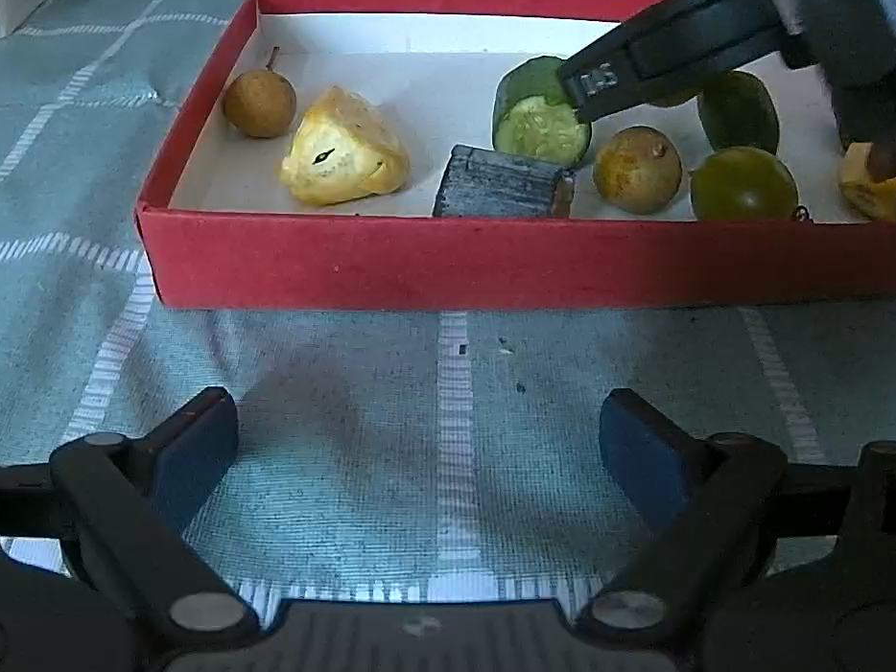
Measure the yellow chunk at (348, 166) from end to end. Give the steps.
Physical span ≈ 3.4 cm
Edges: (301, 119), (378, 196)
Apparent span = √((378 − 301)² + (196 − 119)²) = 109 px
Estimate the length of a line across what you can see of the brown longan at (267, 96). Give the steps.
Physical span ≈ 2.7 cm
Edges: (225, 114), (293, 86)
Apparent span = √((293 − 225)² + (114 − 86)²) = 74 px
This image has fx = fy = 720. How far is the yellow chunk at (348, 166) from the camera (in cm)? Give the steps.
Distance from the camera = focal length × physical span / apparent span = 720 × 3.4 / 109 = 22.5 cm
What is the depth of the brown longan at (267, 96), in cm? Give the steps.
Distance from the camera = focal length × physical span / apparent span = 720 × 2.7 / 74 = 26.3 cm
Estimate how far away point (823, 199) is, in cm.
24.4
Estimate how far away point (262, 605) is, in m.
0.124
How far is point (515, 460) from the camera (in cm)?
15.6
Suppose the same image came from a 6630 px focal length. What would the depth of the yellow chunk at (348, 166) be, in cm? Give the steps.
Distance from the camera = focal length × physical span / apparent span = 6630 × 3.4 / 109 = 206.8 cm
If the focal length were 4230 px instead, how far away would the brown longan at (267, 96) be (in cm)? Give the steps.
Distance from the camera = focal length × physical span / apparent span = 4230 × 2.7 / 74 = 154.3 cm
